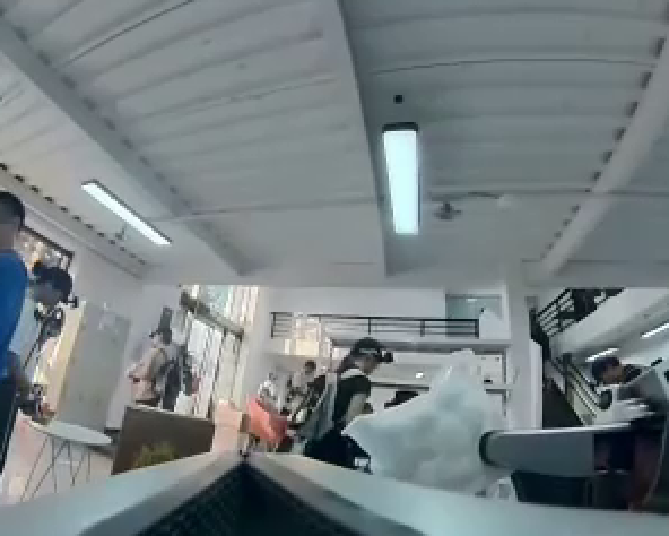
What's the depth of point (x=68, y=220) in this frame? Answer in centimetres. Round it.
372 centimetres

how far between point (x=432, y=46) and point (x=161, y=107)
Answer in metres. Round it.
1.91 metres

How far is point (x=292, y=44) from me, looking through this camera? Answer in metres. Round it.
1.81 metres

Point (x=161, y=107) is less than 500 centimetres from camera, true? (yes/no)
yes

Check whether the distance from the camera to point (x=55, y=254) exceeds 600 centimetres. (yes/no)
no

